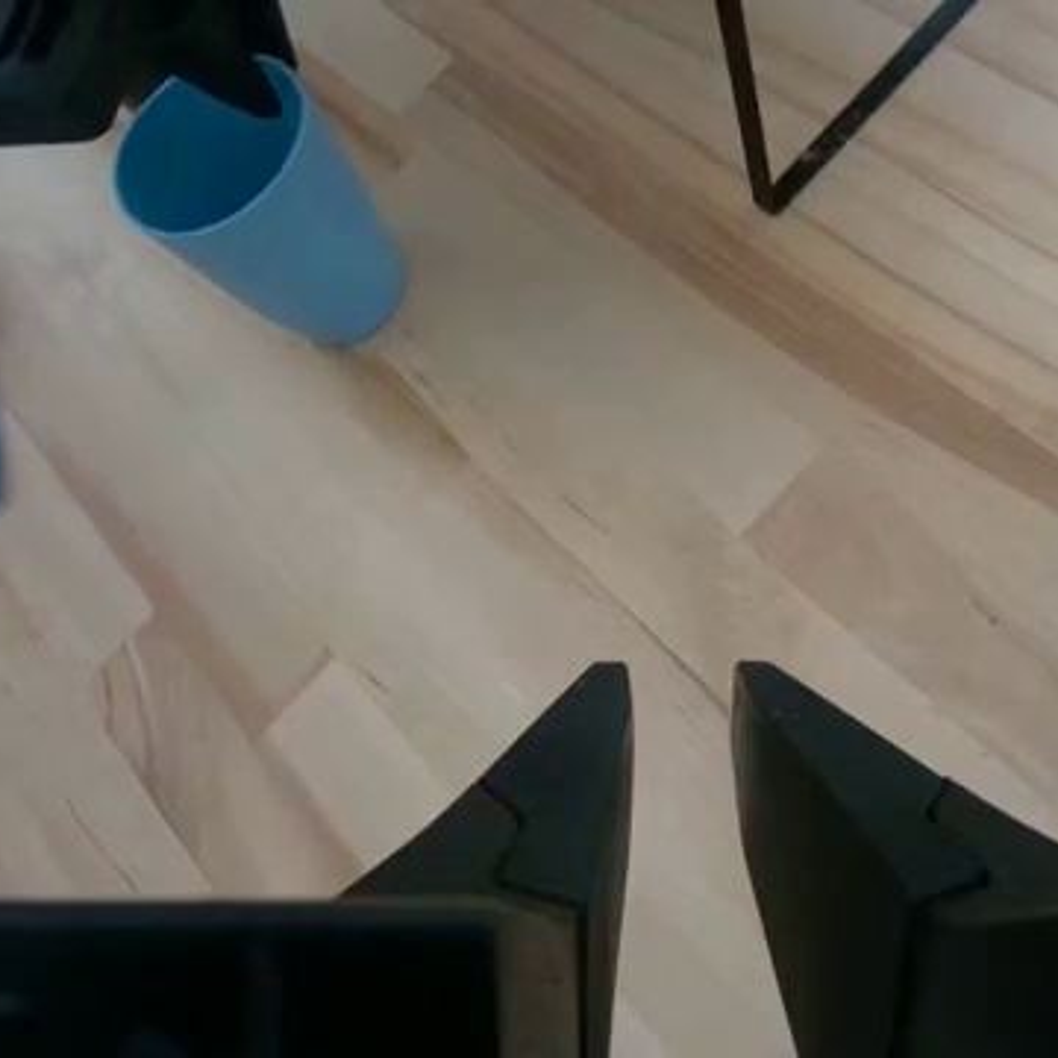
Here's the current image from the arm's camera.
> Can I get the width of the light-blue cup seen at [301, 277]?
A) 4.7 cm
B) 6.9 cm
B
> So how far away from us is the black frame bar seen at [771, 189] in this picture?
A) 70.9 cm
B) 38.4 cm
B
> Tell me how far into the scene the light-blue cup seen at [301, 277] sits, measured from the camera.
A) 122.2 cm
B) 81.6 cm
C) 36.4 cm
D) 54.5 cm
C
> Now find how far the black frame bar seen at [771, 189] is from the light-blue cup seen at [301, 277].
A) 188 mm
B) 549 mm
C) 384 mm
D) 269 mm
A
